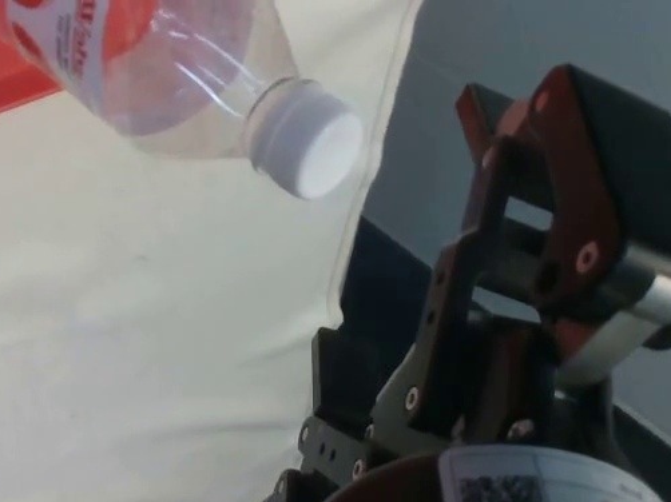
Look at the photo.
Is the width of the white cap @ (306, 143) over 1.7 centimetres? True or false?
True
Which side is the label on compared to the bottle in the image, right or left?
left
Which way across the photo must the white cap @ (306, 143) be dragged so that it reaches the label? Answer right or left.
left
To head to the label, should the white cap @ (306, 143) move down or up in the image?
up
